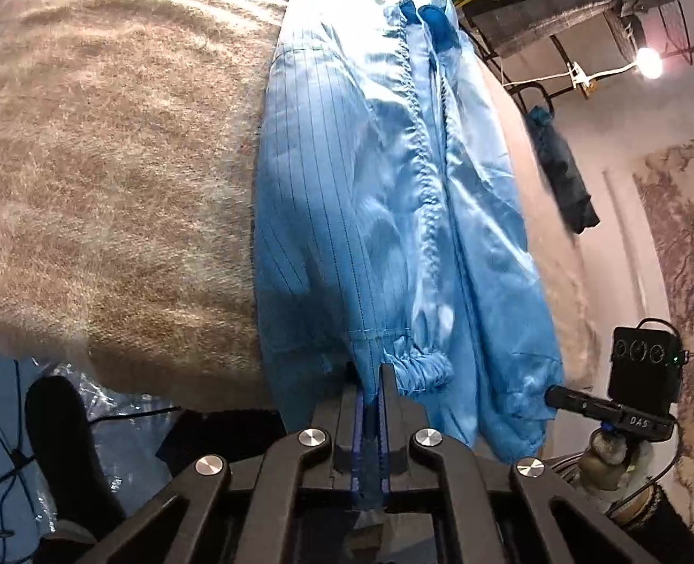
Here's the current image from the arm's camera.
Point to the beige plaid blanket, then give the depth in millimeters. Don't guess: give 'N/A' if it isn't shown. x=98, y=165, 115 millimeters
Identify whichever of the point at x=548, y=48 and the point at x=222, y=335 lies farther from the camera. The point at x=548, y=48.
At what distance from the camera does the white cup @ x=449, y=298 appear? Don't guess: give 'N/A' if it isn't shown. N/A
